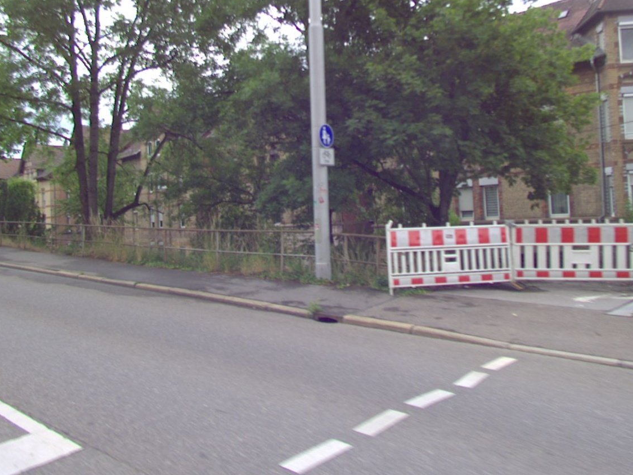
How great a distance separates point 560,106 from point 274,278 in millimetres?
7029

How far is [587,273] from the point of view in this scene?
9285 mm

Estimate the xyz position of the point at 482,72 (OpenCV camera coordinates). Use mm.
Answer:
(3314, -3207, 11177)

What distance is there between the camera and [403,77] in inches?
420

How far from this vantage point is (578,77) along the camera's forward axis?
12703 mm

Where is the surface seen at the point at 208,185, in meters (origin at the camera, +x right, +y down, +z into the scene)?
(-3.51, -1.66, 18.05)

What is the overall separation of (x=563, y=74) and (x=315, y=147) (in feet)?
20.5

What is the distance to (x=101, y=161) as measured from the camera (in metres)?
23.2

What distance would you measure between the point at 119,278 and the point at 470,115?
797 cm

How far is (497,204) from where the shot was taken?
28650mm

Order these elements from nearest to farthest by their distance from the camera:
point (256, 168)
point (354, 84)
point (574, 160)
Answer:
point (354, 84)
point (574, 160)
point (256, 168)

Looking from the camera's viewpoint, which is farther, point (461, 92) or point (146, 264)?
point (146, 264)

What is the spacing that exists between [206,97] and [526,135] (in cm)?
813

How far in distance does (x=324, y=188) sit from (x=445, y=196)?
385 centimetres

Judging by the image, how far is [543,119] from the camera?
13.6 metres

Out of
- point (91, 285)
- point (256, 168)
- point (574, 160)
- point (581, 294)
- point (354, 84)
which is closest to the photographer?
point (581, 294)

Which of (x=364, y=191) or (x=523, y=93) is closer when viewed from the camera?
(x=523, y=93)

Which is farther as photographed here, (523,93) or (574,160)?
(574,160)

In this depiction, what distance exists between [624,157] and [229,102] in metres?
17.7

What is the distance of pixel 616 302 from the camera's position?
312 inches

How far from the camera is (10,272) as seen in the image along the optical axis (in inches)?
518

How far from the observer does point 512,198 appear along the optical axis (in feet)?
91.5

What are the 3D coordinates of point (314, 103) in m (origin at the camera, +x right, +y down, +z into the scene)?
(-0.05, -2.85, 12.09)
